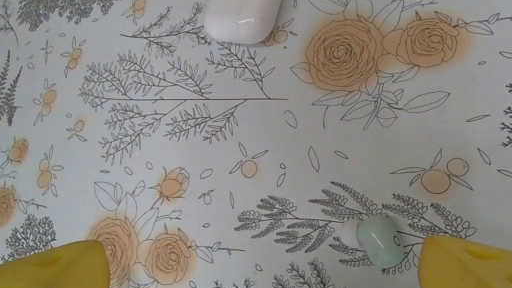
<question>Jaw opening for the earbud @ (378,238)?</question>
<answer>About 0.7 inches</answer>
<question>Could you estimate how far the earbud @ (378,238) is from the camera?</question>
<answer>About 6.4 inches</answer>
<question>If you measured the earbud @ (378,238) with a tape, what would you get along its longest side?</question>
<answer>About 1.0 inches</answer>
